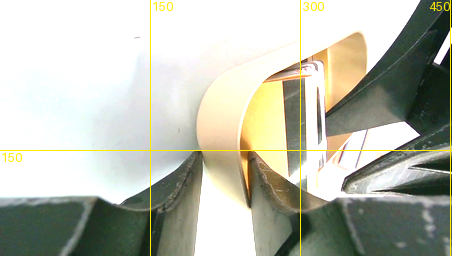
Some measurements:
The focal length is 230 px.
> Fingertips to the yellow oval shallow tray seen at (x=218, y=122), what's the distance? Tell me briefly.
Looks like 3.1 cm.
